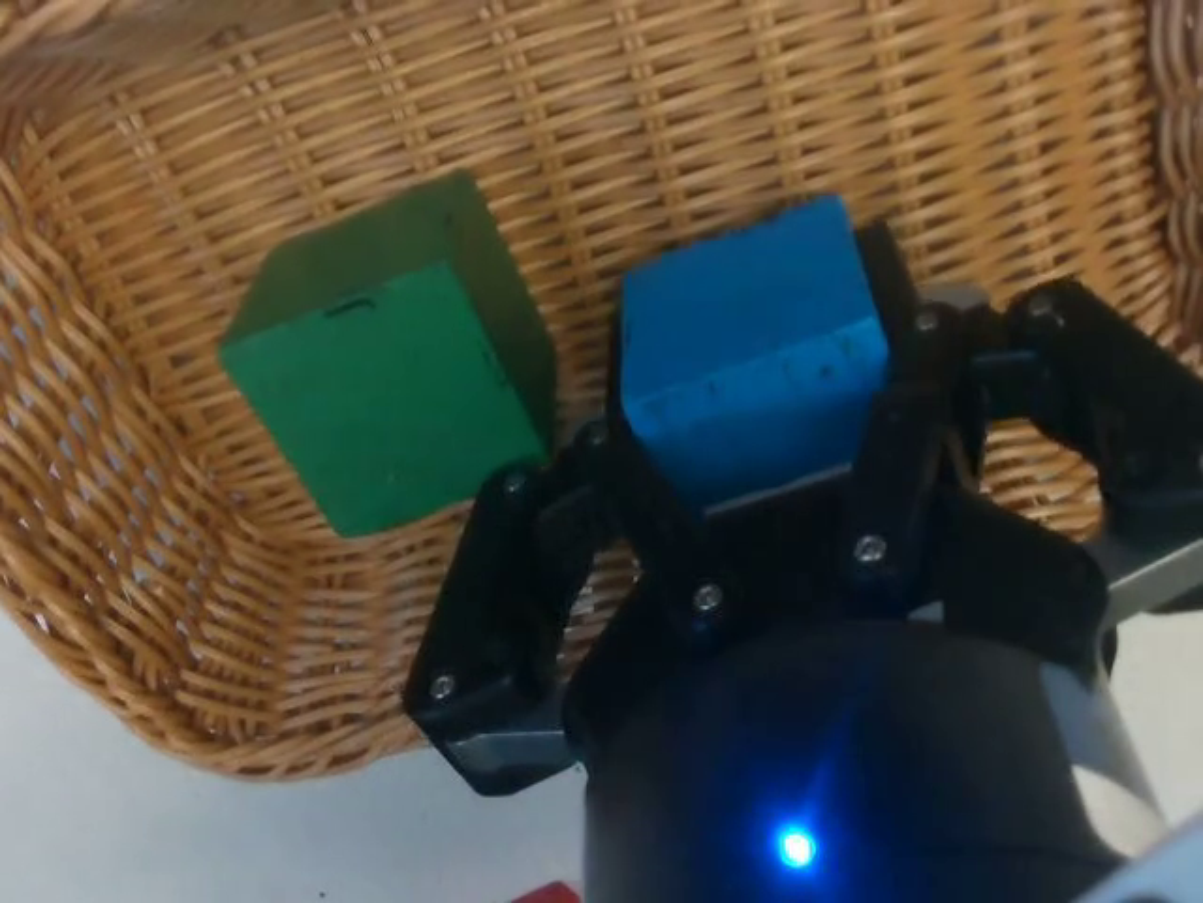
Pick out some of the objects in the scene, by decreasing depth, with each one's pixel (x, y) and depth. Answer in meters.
- wicker basket: [158, 546]; 0.283 m
- green cube: [397, 354]; 0.215 m

